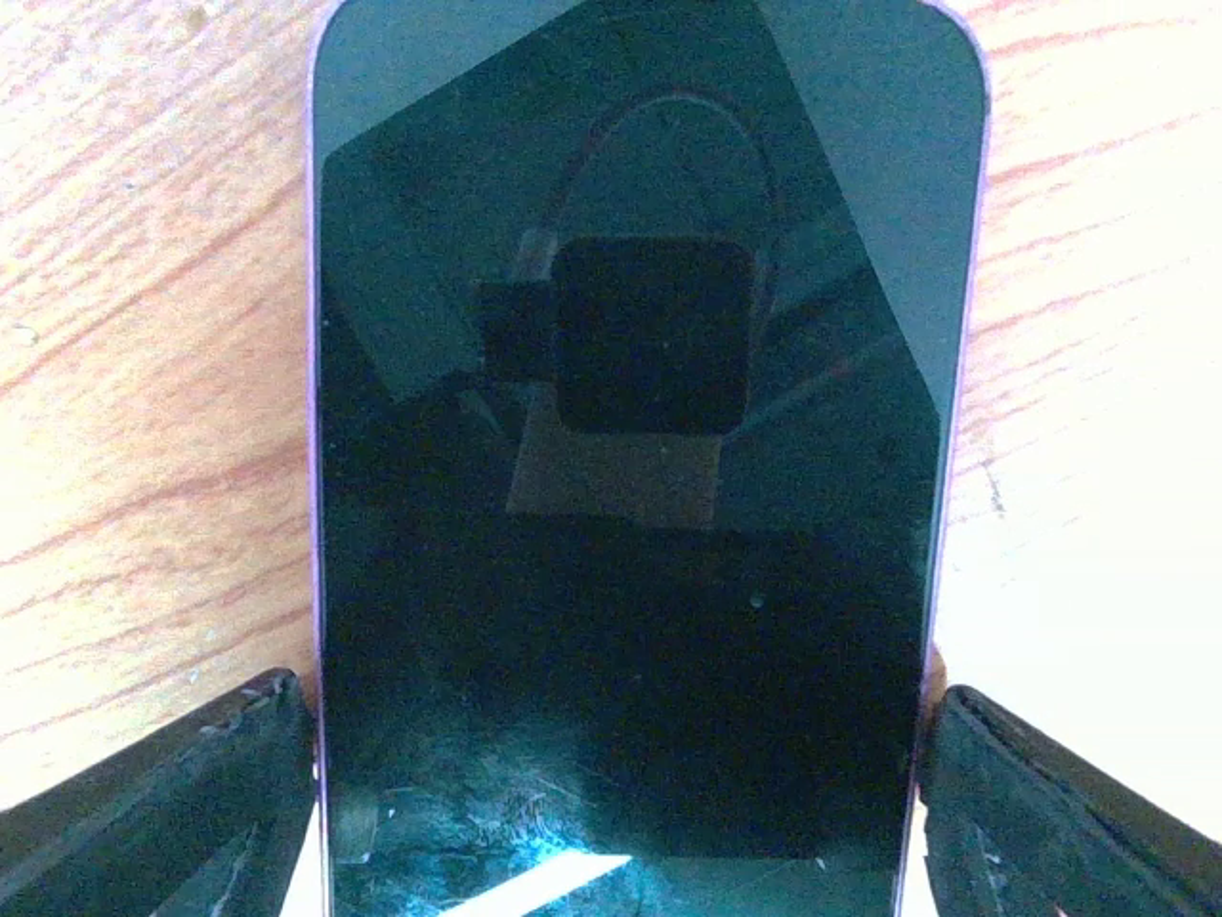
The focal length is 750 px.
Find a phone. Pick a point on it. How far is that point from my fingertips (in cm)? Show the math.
Where the fingertips would meet: pixel (621, 709), depth ~ 9.6 cm
Phone: pixel (642, 249), depth ~ 8.1 cm
Forward = object depth - fingertip depth = 8.1 - 9.6 = -1.5 cm
Right of the fingertips ~ 0.2 cm
Down from the fingertips ~ -5.5 cm
Distance = sqrt(forward**2 + right**2 + down**2) = sqrt((-1.5)**2 + 0.2**2 + (-5.5)**2) = 5.7 cm
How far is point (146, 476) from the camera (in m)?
0.092
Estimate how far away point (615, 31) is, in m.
0.077
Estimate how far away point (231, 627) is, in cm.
9.6
